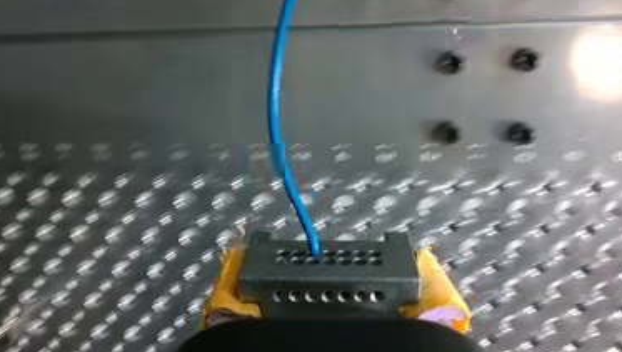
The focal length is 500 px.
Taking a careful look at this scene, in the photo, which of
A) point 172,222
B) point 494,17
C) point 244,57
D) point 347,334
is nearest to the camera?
point 347,334

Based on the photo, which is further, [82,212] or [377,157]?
[82,212]

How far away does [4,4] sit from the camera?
23.8cm

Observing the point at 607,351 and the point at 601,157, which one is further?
the point at 607,351

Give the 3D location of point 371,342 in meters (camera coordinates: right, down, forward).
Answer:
(0.010, 0.027, 0.079)

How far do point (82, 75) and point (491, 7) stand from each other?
0.608 feet

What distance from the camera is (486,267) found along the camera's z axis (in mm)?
236

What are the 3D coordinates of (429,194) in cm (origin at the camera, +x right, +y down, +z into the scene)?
(5.5, 0.8, 23.1)

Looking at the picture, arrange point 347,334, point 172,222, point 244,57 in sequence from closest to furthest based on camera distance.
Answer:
point 347,334 < point 244,57 < point 172,222

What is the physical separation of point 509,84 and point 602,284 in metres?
0.10

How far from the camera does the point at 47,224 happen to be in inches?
10.58

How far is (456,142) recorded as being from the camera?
0.730ft

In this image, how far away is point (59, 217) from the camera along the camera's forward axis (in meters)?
0.27

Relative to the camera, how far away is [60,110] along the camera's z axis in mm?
249

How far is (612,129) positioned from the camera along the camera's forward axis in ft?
0.69

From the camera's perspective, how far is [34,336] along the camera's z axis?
29.2cm

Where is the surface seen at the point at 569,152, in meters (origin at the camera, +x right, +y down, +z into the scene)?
(0.111, -0.010, 0.216)

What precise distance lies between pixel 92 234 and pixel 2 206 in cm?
5.1

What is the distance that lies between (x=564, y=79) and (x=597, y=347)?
131 mm

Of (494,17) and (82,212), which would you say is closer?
(494,17)

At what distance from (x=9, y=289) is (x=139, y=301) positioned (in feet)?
0.26

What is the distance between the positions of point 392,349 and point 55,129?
0.23 metres

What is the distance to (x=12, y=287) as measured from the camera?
0.28 m
